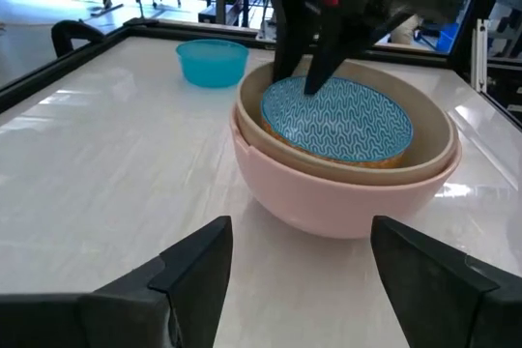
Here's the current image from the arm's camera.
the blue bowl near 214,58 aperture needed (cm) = 10.2
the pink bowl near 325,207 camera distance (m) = 0.206
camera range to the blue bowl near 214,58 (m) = 0.507
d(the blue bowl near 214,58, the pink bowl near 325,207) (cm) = 39.1
